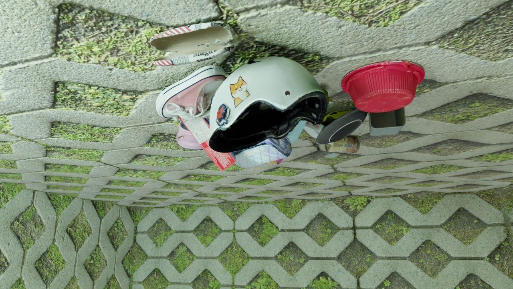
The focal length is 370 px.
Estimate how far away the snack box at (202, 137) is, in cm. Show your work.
Edge pixels: (181, 117), (223, 171)
True span ≈ 19.0 cm
Apparent span = √((223 - 181)² + (171 - 117)²) = 68 px
Distance = focal length · true span / apparent span = 370 · 19.0 / 68 = 103.4 cm
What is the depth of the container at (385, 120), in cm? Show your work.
Edge pixels: (369, 121), (405, 121)
True span ≈ 10.2 cm
Apparent span = 405 - 369 = 36 px
Distance = focal length · true span / apparent span = 370 · 10.2 / 36 = 104.8 cm
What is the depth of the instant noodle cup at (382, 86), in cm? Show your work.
Edge pixels: (341, 87), (424, 73)
True span ≈ 20.3 cm
Apparent span = √((424 - 341)² + (87 - 73)²) = 84 px
Distance = focal length · true span / apparent span = 370 · 20.3 / 84 = 89.4 cm
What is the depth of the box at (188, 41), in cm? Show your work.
Edge pixels: (154, 60), (235, 44)
True span ≈ 15.8 cm
Apparent span = √((235 - 154)² + (60 - 44)²) = 83 px
Distance = focal length · true span / apparent span = 370 · 15.8 / 83 = 70.4 cm
